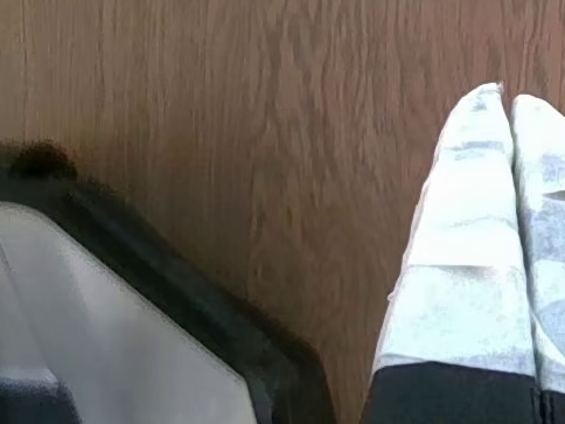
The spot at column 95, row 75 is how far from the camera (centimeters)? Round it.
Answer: 66 centimeters
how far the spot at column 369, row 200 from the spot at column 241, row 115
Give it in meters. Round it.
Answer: 0.13 meters
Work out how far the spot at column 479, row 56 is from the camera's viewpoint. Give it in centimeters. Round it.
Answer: 60 centimeters
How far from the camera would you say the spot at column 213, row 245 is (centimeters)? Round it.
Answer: 68 centimeters
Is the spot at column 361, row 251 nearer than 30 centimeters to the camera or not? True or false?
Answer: false
